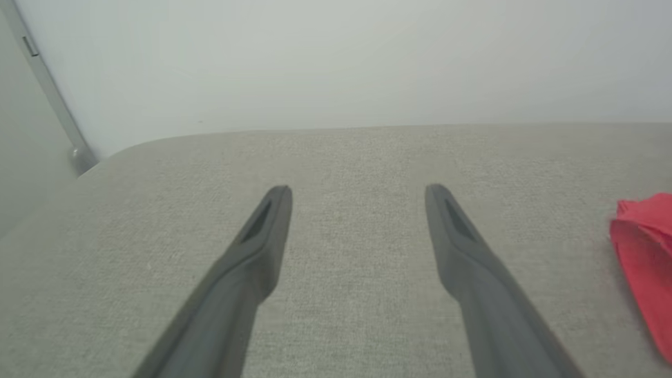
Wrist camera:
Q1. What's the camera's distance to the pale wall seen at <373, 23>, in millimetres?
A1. It's about 558 millimetres away.

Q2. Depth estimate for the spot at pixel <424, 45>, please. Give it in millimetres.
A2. Approximately 565 millimetres.

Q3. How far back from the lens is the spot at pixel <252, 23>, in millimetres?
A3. The spot at pixel <252, 23> sits about 590 millimetres away.

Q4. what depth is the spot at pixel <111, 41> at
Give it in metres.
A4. Somewhere near 0.645 metres.

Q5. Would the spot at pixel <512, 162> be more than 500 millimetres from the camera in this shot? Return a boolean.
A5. false

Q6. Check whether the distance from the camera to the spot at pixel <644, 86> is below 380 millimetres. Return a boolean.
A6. false

